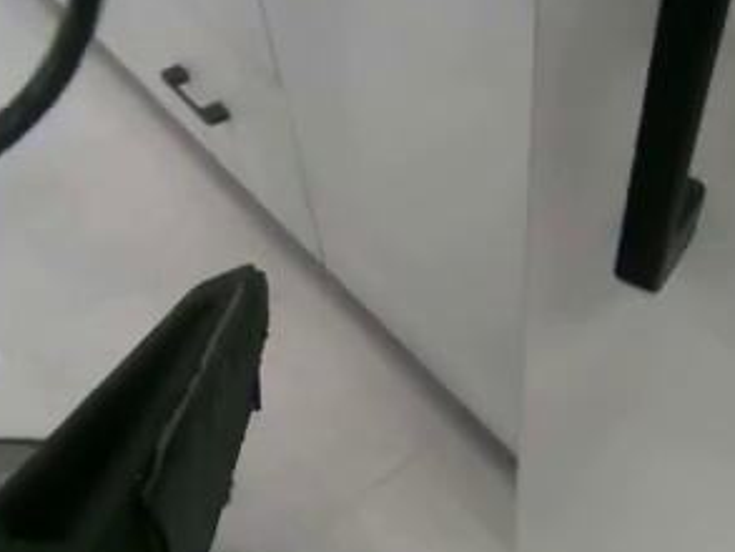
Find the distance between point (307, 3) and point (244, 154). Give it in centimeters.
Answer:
30.7 centimetres.
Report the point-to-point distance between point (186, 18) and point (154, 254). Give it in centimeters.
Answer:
36.6 centimetres.
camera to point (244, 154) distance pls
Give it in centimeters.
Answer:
83.2 centimetres.
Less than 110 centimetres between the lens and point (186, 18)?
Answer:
Yes.
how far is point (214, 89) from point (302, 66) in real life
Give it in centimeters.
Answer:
22.7 centimetres.
